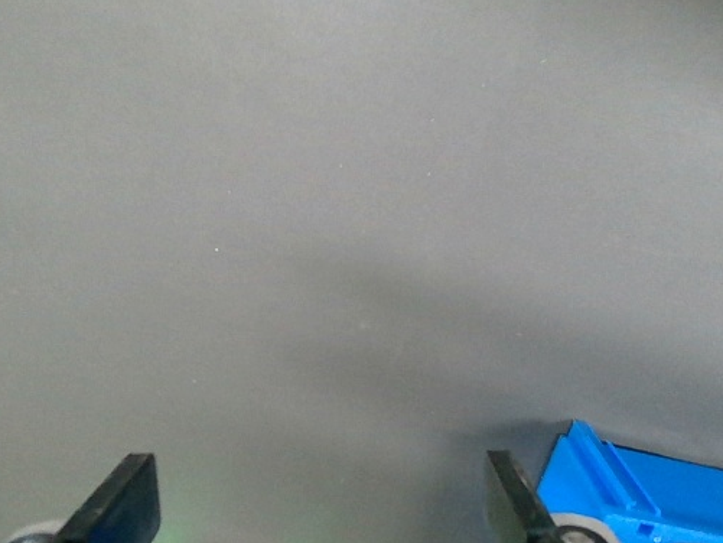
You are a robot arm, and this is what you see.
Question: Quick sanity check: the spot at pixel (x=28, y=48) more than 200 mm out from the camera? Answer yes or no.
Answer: yes

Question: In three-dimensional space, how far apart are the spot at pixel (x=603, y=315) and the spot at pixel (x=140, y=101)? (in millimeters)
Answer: 478 mm

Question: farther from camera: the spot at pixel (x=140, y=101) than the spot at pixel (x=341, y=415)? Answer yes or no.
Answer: no

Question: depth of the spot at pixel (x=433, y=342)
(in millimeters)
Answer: 560 mm

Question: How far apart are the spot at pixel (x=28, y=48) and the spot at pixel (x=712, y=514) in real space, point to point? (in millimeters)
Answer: 727 mm

